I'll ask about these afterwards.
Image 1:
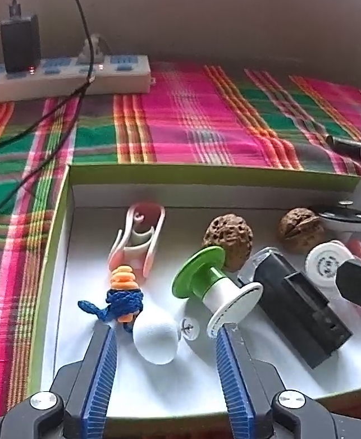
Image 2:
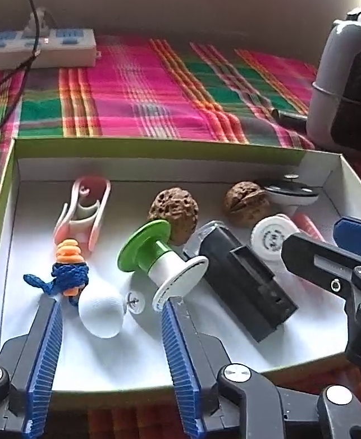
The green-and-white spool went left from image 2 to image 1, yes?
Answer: no
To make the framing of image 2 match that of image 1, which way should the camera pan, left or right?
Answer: left
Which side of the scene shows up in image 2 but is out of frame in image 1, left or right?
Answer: right
